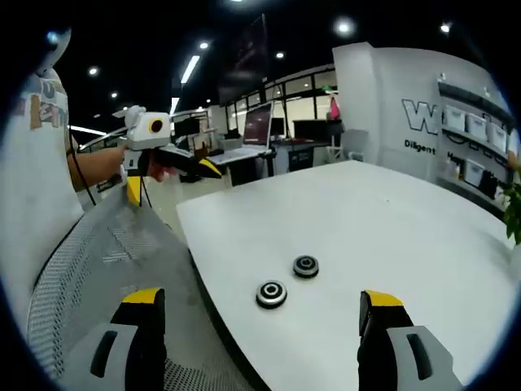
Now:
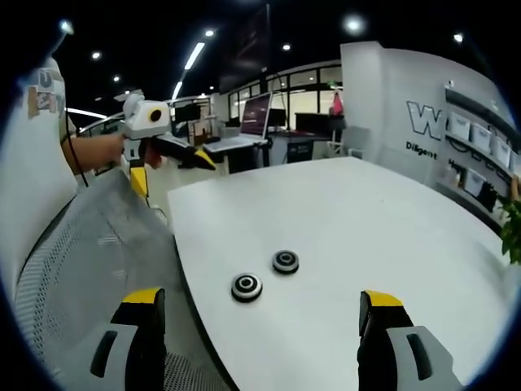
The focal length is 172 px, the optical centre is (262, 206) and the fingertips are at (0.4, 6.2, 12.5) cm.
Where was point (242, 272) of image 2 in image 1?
[266, 279]
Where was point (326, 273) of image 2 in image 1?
[343, 274]
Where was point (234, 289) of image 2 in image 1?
[259, 297]
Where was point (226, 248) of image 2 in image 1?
[245, 257]
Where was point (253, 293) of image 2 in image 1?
[279, 299]
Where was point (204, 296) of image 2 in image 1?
[230, 306]
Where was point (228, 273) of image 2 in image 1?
[251, 282]
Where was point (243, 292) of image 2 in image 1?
[269, 298]
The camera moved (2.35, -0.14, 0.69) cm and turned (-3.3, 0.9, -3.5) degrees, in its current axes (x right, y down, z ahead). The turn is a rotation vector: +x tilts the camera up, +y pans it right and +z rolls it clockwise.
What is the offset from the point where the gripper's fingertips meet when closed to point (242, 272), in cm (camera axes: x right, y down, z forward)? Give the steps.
Same point in image 1: (266, 279)
Lens distortion: too large to triangulate
Depth ≈ 26.0 cm
Right of the camera ≈ -3.3 cm
Down from the camera ≈ 10.5 cm
From the fingertips = (right, down, depth) - fingertips = (-3.3, 10.5, 26.0) - (0.4, 6.2, 12.5) = (-3.7, 4.3, 13.5) cm
Between the fingers? no
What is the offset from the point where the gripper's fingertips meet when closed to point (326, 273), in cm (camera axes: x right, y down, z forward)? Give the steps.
Same point in image 1: (343, 274)
Lens distortion: too large to triangulate
Depth ≈ 25.4 cm
Right of the camera ≈ 10.4 cm
Down from the camera ≈ 10.9 cm
From the fingertips = (right, down, depth) - fingertips = (10.4, 10.9, 25.4) - (0.4, 6.2, 12.5) = (10.0, 4.7, 12.9) cm
Between the fingers? no
